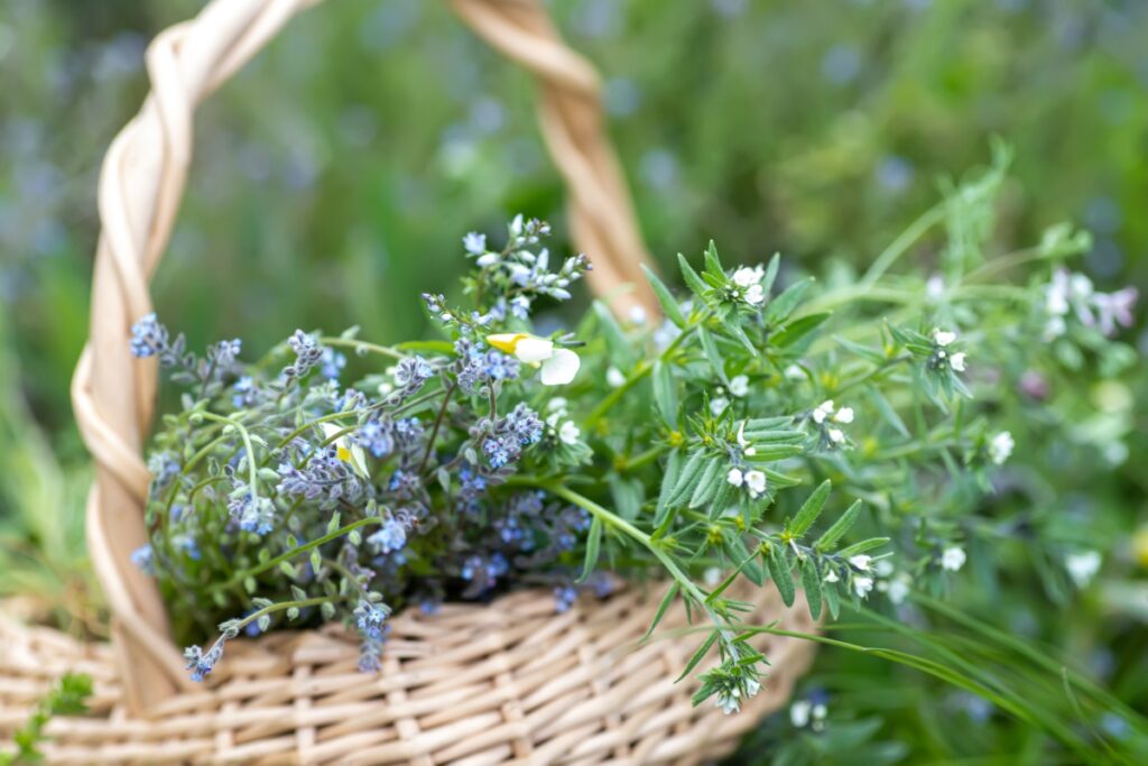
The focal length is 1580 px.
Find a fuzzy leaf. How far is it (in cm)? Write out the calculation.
Pixel: (665, 394)
Edge pixels: (659, 360), (675, 430)
Size in the image = sqrt((675 - 659)^2 + (430 - 360)^2) = 72 px
True size: about 2.3 cm
Depth = focal length * true size / size in the image = 1580 * 2.3 / 72 = 50.5 cm
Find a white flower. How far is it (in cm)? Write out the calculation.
Pixel: (539, 356)
Edge pixels: (487, 335), (576, 374)
Size in the image = sqrt((576 - 487)^2 + (374 - 335)^2) = 97 px
True size: about 2.9 cm
Depth = focal length * true size / size in the image = 1580 * 2.9 / 97 = 47.2 cm
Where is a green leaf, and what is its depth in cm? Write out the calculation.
Pixel: (667, 486)
Edge pixels: (656, 527), (677, 450)
Size in the image = sqrt((677 - 656)^2 + (527 - 450)^2) = 80 px
True size: about 2.5 cm
Depth = focal length * true size / size in the image = 1580 * 2.5 / 80 = 49.4 cm
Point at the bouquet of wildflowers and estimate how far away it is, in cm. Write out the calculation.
Pixel: (614, 442)
Edge pixels: (153, 511), (1117, 352)
Size in the image = sqrt((1117 - 153)^2 + (511 - 352)^2) = 977 px
True size: about 32.4 cm
Depth = focal length * true size / size in the image = 1580 * 32.4 / 977 = 52.4 cm
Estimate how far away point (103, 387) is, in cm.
54.4
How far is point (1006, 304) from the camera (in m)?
0.607
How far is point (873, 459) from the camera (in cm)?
57.1
